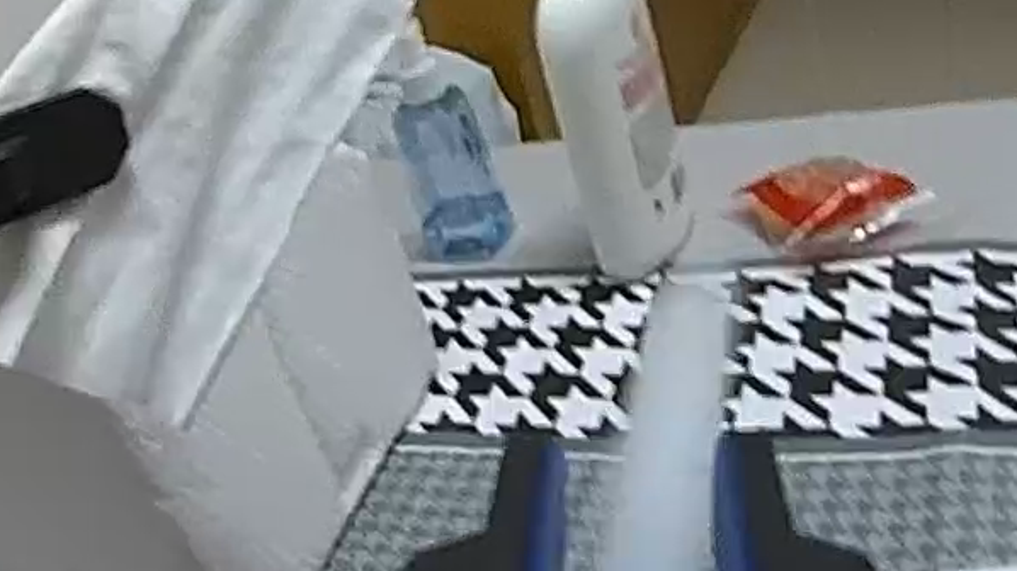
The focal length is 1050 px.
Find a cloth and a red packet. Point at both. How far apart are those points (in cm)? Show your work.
Cloth: at (240, 89), depth: about 18.9 cm
Red packet: at (829, 197), depth: about 46.9 cm
Offset across the image: about 16.5 cm
Depth offset = 46.9 - 18.9 = 28.0 cm
Straight-line distance = sqrt(offset across the image^2 + depth offset^2) = sqrt(16.5^2 + 28.0^2) = 32.5 cm
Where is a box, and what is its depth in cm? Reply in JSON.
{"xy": [223, 446], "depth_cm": 30.6}
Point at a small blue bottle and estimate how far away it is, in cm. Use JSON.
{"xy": [448, 158], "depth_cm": 53.2}
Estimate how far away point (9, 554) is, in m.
0.331
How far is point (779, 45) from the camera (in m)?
2.937
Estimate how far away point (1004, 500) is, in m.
0.315
